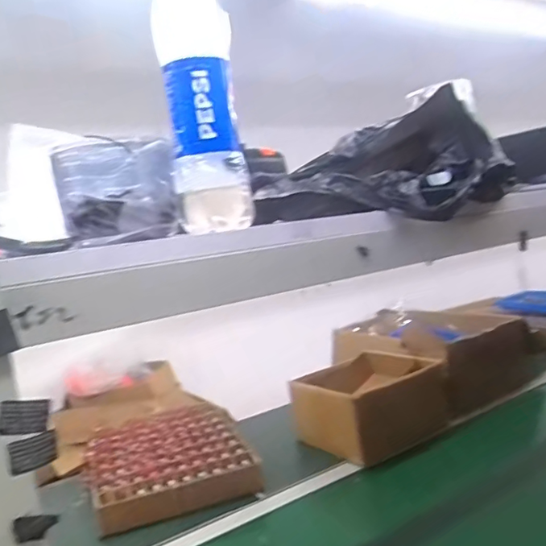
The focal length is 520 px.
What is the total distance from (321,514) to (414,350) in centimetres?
43.1

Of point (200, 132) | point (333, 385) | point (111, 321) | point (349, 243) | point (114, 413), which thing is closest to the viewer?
point (111, 321)

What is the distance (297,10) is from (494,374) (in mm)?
1381

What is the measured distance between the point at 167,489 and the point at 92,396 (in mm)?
1263

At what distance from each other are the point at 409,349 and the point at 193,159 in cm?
94.0

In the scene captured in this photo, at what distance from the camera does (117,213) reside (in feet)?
1.404

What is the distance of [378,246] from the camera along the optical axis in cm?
49.3

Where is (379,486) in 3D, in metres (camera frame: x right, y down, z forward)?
(0.216, 0.431, 1.050)

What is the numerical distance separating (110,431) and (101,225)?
93.6 cm

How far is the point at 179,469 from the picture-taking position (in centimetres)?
98.6

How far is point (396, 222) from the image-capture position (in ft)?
1.666

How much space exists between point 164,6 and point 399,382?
843 mm

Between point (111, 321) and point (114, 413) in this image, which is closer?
point (111, 321)

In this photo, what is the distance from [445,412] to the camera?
3.573 ft

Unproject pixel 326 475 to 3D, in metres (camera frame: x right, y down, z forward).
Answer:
(0.104, 0.393, 1.006)

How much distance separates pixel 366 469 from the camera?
3.378ft

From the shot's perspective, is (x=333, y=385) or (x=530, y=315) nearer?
(x=333, y=385)

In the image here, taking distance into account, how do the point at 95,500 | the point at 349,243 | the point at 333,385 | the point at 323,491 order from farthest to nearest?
the point at 333,385
the point at 323,491
the point at 95,500
the point at 349,243

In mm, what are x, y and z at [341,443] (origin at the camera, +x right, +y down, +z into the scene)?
(141, 349, 1063)

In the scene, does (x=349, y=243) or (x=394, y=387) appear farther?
(x=394, y=387)

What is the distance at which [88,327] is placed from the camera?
350 millimetres

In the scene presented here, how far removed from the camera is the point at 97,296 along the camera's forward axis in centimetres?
35.6

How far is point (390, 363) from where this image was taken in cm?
122.7
